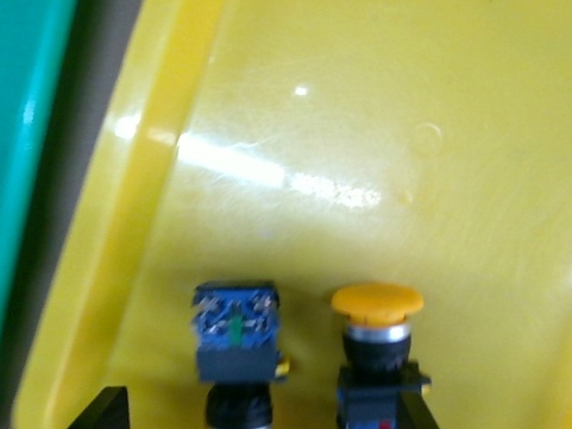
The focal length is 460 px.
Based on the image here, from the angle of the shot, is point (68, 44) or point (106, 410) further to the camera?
point (68, 44)

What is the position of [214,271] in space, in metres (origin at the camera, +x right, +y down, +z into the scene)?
(-0.033, 0.027, 0.214)

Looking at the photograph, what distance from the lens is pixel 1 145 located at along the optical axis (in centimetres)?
21.3

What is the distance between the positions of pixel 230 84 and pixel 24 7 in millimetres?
99

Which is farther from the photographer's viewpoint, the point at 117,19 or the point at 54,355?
the point at 117,19

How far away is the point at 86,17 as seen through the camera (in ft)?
0.701

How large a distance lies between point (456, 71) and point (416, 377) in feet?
0.461

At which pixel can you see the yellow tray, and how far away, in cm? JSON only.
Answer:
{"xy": [450, 103], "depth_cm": 21.5}

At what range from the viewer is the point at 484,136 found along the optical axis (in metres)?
0.215

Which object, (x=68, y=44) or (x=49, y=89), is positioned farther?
(x=68, y=44)

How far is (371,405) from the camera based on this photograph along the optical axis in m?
0.188

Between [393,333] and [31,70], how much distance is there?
18.3cm

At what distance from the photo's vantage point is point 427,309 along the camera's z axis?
21.5 centimetres

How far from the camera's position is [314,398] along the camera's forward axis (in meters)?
0.215

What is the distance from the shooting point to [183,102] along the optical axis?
20.7cm

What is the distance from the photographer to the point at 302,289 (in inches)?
8.45

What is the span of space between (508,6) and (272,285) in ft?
0.556

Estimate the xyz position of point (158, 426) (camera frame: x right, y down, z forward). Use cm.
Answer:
(-6.0, 10.0, 21.3)
